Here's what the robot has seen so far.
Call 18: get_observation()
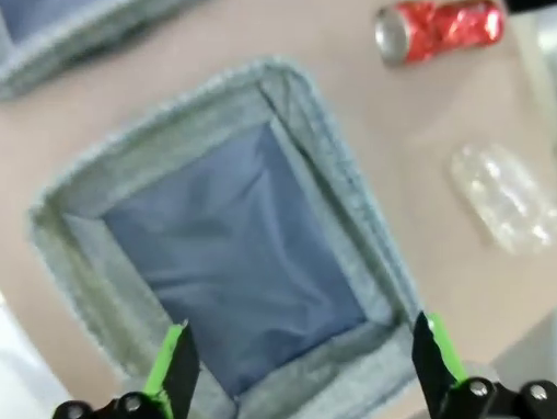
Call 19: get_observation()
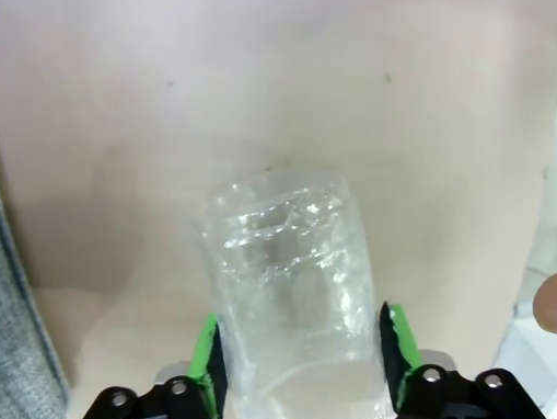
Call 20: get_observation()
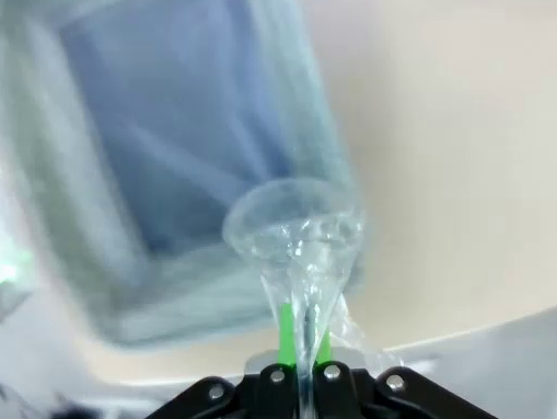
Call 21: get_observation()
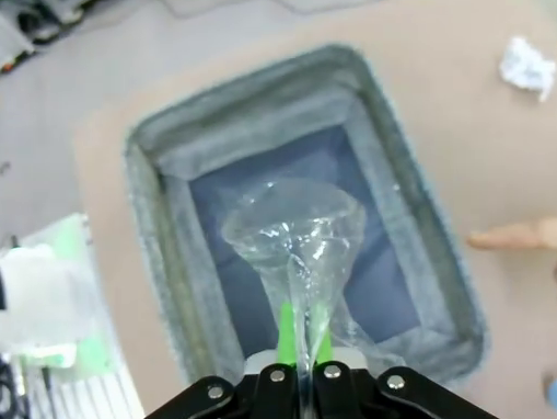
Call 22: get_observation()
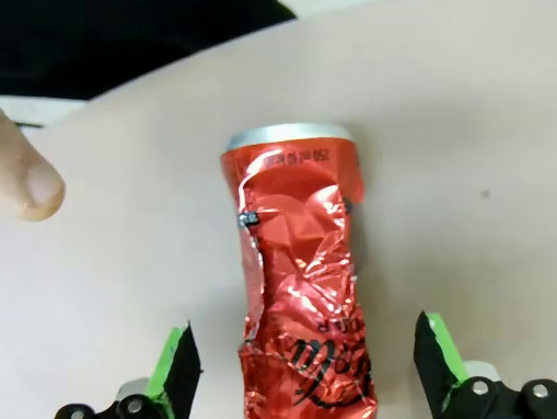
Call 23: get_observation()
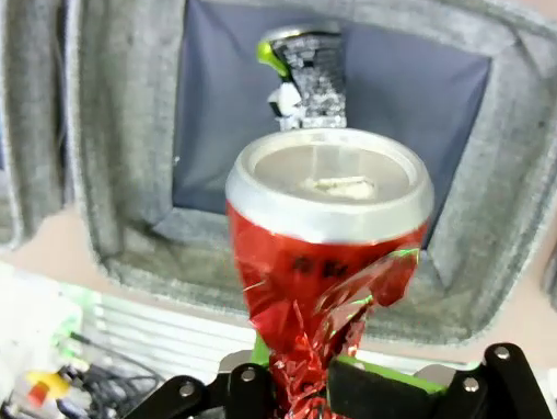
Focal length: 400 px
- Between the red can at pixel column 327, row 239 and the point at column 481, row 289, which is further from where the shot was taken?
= point at column 481, row 289
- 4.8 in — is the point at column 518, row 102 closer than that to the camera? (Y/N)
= N
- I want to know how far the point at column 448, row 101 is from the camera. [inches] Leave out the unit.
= 9.7
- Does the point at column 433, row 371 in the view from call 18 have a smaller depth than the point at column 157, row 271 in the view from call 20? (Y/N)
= Y
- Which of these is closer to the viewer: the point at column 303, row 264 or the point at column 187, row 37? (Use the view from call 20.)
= point at column 303, row 264
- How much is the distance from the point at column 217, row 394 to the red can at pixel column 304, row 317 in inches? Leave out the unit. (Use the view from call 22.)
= 3.5
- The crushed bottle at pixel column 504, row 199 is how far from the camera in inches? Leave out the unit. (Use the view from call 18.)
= 15.1
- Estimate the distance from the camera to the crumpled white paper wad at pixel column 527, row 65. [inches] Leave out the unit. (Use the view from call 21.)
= 13.7
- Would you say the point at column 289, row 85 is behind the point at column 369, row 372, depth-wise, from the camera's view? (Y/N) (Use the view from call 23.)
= Y
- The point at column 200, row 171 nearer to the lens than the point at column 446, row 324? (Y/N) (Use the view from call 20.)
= Y
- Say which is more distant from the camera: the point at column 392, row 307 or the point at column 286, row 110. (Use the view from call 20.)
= point at column 392, row 307
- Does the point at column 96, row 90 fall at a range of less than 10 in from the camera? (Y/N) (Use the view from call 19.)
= Y
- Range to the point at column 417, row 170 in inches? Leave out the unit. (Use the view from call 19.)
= 6.6
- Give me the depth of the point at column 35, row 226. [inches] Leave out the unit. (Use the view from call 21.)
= 56.5
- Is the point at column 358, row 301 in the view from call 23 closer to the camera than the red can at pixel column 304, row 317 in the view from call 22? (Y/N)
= Y
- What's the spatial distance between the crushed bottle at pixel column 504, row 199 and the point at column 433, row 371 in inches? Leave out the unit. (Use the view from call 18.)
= 13.5
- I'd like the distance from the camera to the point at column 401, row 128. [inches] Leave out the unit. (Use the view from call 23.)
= 10.3
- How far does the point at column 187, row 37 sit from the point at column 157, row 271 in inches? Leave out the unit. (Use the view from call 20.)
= 8.1
